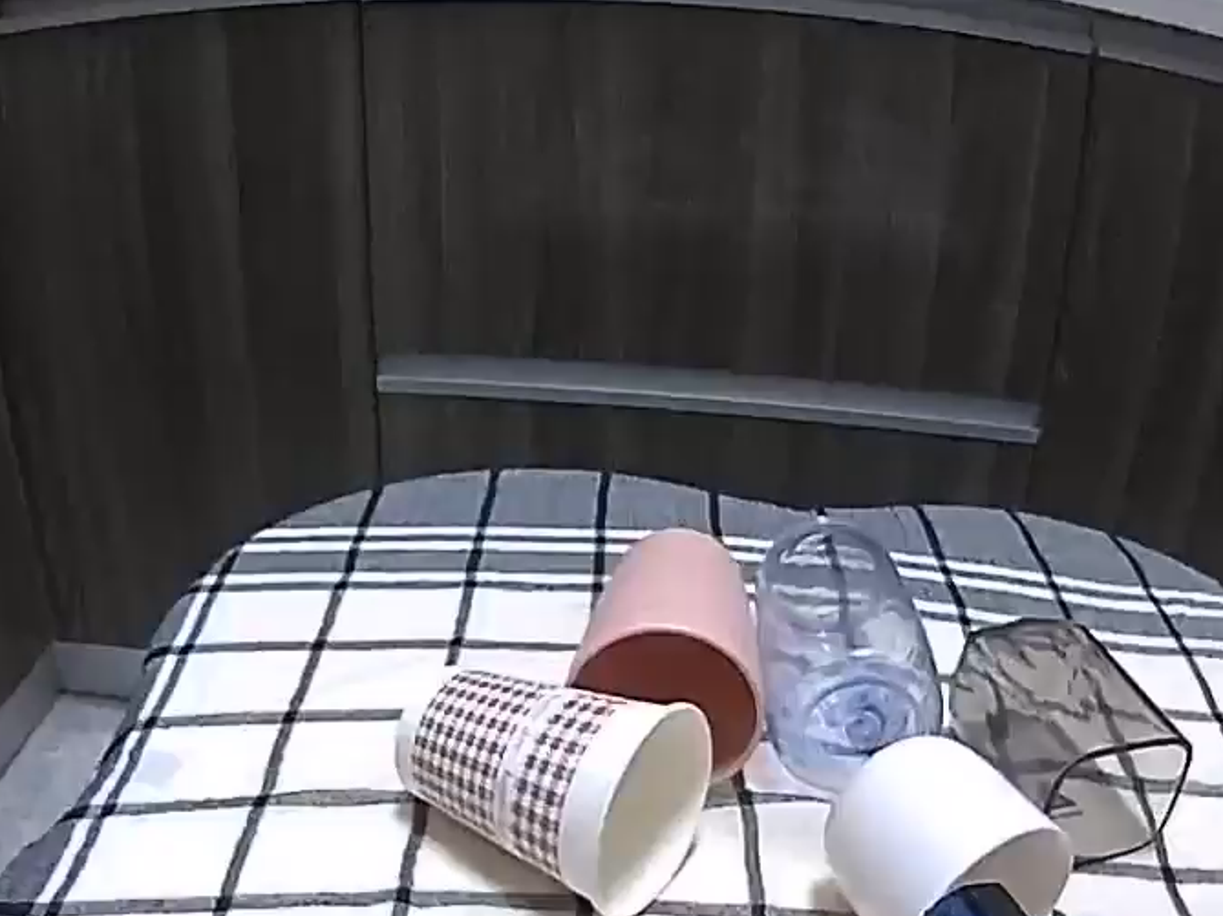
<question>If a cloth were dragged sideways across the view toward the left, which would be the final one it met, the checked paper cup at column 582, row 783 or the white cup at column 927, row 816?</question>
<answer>The checked paper cup.</answer>
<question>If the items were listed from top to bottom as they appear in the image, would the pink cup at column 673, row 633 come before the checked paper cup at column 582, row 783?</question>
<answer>Yes.</answer>
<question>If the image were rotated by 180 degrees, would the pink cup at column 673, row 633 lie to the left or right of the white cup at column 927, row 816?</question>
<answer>Right.</answer>
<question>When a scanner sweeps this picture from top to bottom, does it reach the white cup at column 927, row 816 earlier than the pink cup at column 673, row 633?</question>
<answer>No.</answer>
